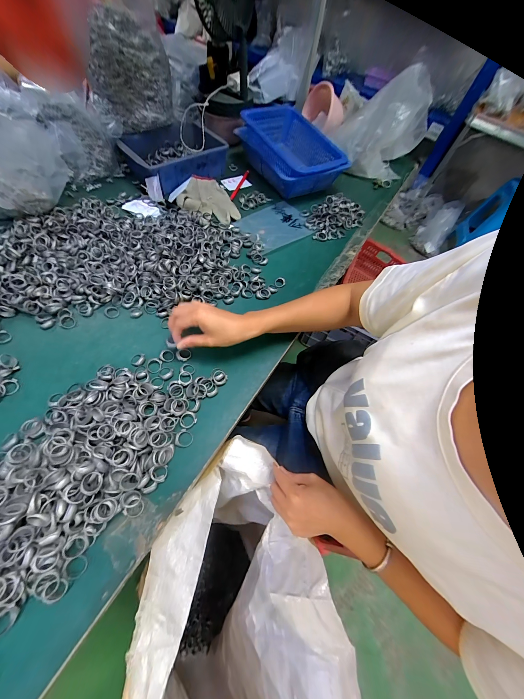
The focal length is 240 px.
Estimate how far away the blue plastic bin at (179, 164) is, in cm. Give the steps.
Edges: (118, 147), (228, 147)
Actual size ~ 30.4 cm
Size in pixels = 228 - 118 = 110 px
Distance from the camera = focal length * actual size / size in pixels = 240 * 30.4 / 110 = 66.3 cm
